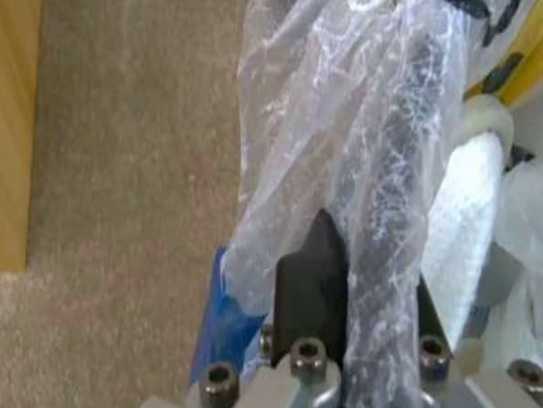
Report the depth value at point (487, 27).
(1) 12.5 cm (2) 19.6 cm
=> (1)
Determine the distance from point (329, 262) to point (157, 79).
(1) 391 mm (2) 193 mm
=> (1)
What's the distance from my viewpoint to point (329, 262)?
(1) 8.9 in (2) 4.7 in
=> (2)
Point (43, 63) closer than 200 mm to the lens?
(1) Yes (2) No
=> (2)
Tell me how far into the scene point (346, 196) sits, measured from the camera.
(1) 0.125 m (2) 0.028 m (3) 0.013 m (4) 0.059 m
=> (1)
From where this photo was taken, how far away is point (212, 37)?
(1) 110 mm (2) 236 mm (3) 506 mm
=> (3)
